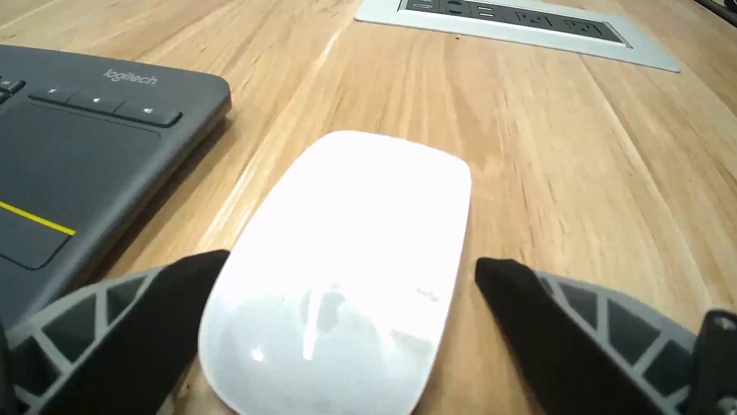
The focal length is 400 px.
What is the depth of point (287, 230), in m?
0.107
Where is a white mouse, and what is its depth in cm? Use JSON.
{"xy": [328, 306], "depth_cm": 9.1}
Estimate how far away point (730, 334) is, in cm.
5.4
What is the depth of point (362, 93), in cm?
20.7
